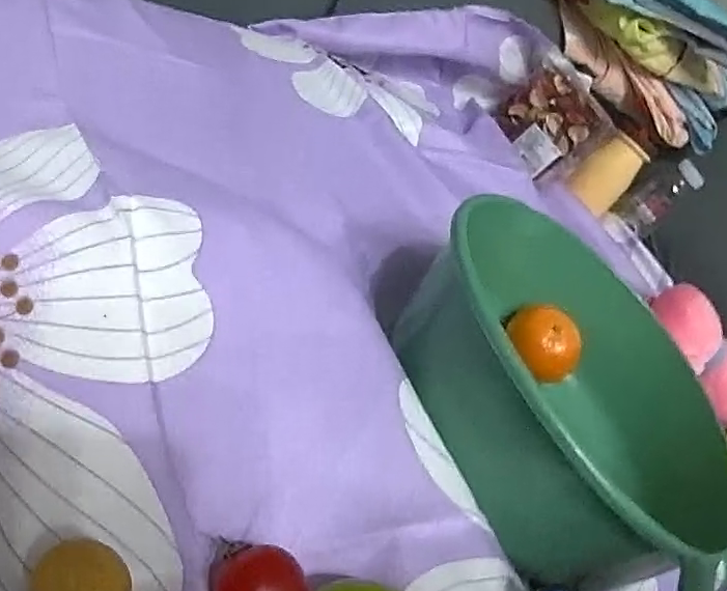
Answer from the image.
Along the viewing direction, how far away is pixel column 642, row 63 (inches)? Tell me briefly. The camera is separated from pixel column 642, row 63 by 28.5 in.
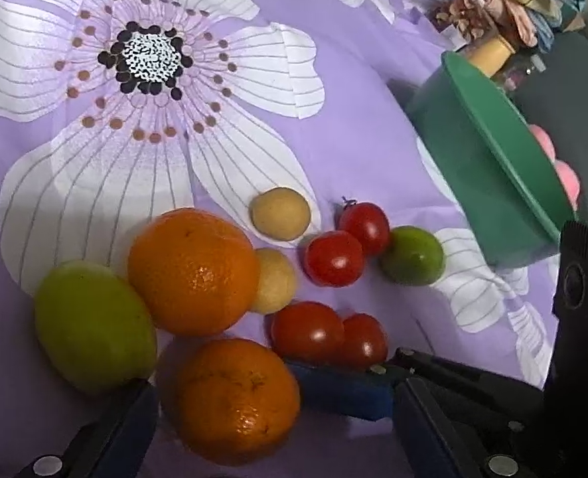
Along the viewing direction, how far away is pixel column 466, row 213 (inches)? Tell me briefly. The camera is separated from pixel column 466, row 213 by 11.0 in.
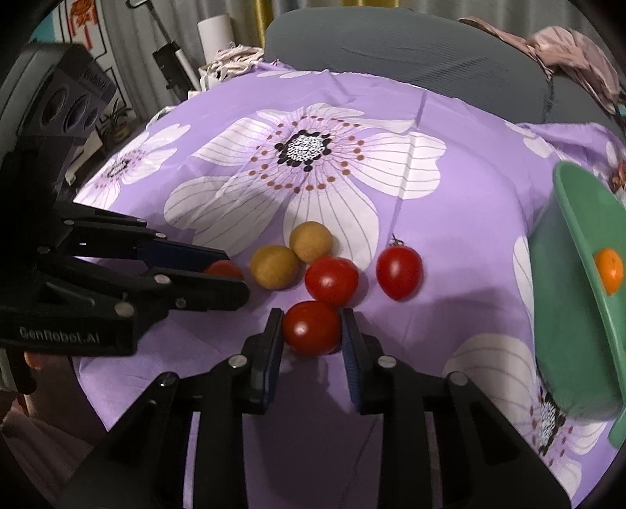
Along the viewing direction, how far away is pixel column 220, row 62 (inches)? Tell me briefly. The camera is separated from pixel column 220, row 62 by 20.4 in.
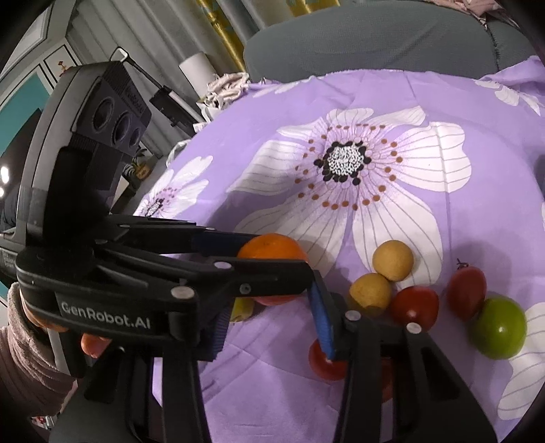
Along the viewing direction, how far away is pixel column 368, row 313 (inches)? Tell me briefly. The camera is separated from pixel column 368, row 313 by 3.9 in.
